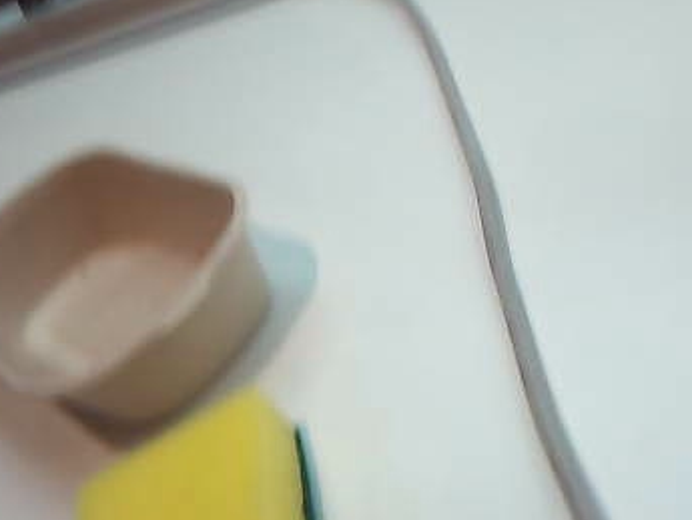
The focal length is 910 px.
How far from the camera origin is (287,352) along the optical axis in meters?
0.36

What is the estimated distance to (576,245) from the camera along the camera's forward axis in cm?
31.1

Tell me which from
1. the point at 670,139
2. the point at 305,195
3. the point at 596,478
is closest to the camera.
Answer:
the point at 596,478

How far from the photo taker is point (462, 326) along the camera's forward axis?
315mm

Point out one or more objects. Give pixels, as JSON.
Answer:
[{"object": "grey cable", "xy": [510, 298]}]

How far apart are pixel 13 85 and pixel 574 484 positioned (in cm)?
70.3

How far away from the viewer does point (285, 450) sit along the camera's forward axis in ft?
0.93

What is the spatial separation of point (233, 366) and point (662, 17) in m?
0.23

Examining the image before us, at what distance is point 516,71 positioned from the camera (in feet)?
1.34

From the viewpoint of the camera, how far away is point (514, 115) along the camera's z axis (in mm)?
384

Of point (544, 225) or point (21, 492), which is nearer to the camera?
point (544, 225)

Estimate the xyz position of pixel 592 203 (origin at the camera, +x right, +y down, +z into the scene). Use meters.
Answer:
(0.089, -0.020, 0.321)

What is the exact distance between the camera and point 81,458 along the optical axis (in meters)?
0.39

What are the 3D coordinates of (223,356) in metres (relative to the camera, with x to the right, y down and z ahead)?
(-0.047, 0.037, 0.359)

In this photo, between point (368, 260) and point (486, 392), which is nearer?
point (486, 392)

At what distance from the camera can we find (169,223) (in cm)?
44.5

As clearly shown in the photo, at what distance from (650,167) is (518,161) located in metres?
0.06

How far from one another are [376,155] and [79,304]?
165mm
